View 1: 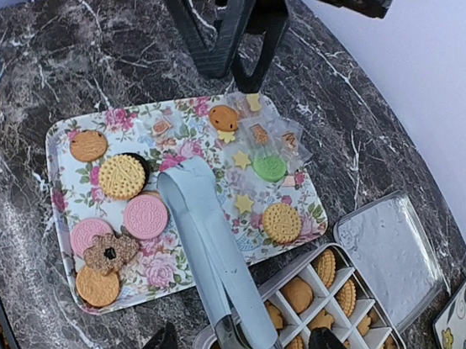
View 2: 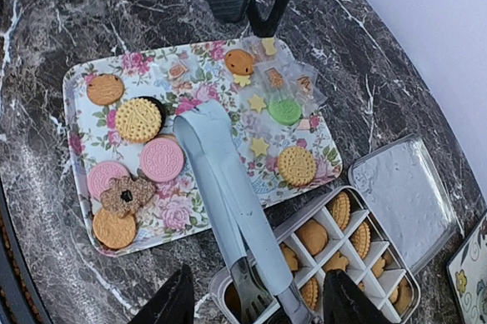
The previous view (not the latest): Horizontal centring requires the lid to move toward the left.
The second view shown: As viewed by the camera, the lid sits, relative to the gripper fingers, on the right.
